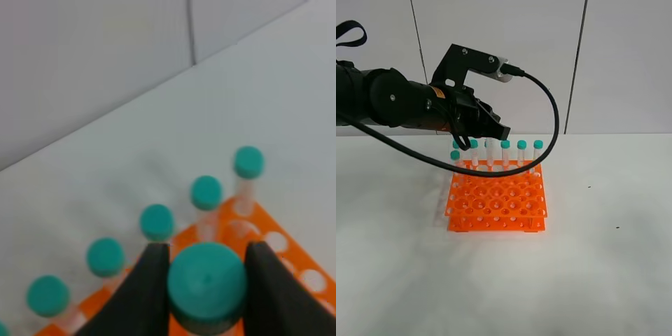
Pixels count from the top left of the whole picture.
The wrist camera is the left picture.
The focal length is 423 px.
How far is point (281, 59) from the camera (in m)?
0.496
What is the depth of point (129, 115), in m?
0.452
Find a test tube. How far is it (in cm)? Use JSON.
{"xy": [205, 281], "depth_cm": 10.4}
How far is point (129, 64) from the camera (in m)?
0.433
